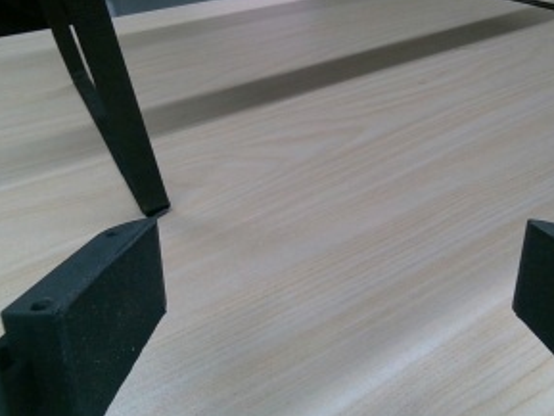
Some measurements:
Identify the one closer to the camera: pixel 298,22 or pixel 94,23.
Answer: pixel 94,23
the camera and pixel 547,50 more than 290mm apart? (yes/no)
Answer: yes
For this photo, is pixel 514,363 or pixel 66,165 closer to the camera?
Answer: pixel 514,363
